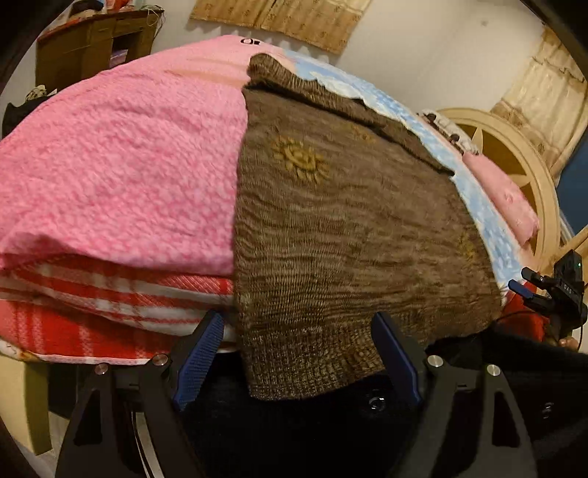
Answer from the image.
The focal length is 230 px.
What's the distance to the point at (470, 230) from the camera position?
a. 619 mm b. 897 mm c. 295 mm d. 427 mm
c. 295 mm
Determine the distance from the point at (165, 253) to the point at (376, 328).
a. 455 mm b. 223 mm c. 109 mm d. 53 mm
c. 109 mm
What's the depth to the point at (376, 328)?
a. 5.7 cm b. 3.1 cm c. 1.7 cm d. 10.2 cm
d. 10.2 cm
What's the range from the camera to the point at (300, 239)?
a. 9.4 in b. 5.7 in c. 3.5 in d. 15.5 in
b. 5.7 in
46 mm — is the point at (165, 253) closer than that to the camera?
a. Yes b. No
b. No
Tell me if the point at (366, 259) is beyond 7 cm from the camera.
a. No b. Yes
b. Yes
